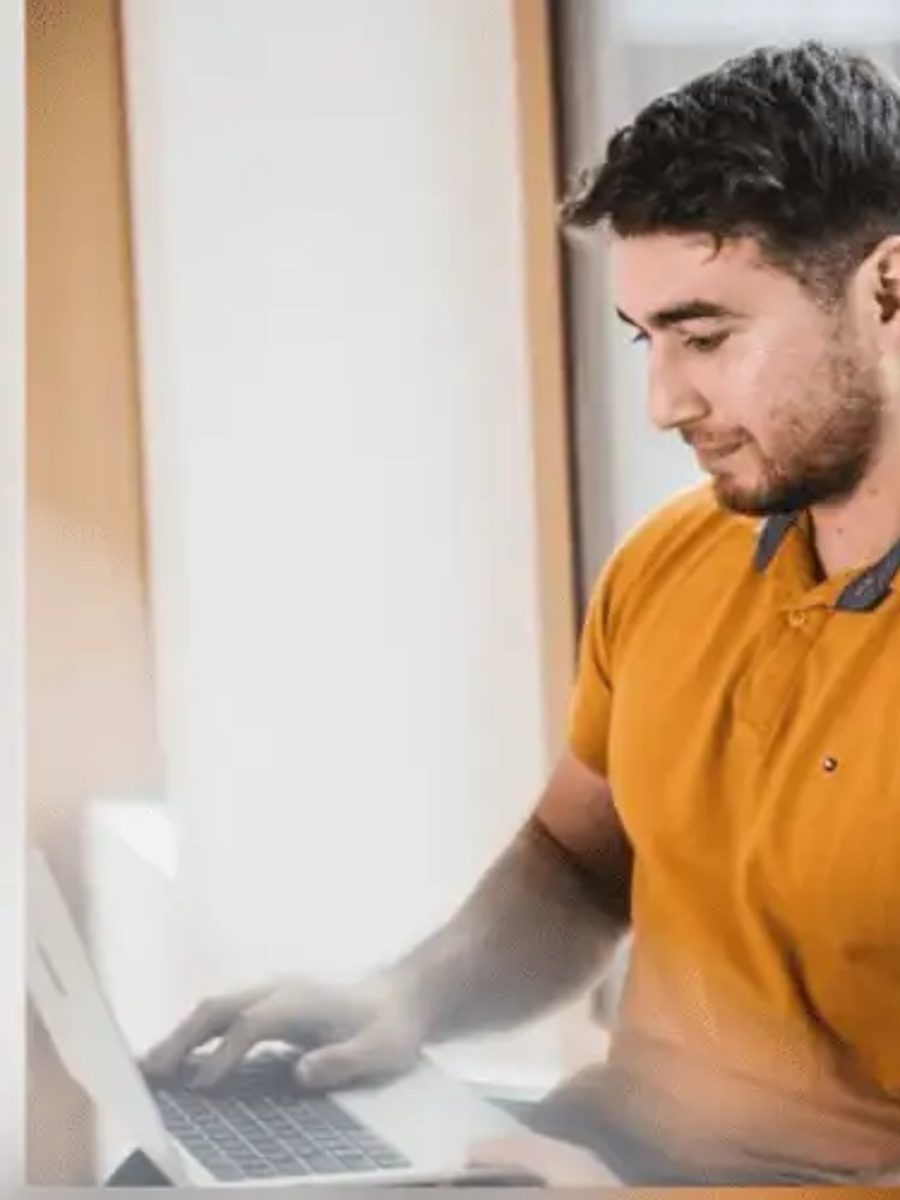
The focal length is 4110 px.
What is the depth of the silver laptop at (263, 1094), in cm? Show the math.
Edges: (29, 911), (536, 1184)
Real size ≈ 33.3 cm
Size in pixels = √((536 − 29)² + (1184 − 911)²) = 576 px
Depth = focal length × real size ÷ size in pixels = 4110 × 33.3 ÷ 576 = 237.6 cm
